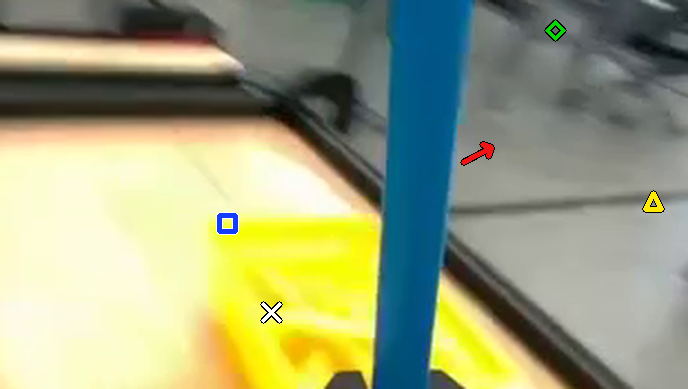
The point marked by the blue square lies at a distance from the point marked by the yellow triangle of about 10.6 ft.
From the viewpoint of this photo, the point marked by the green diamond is 13.1 ft away.
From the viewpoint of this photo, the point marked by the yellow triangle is 10.7 ft away.
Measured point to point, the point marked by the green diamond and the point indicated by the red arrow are 3.3 ft apart.
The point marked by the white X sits 1.3 ft from the camera.
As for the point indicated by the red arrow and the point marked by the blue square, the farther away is the point indicated by the red arrow.
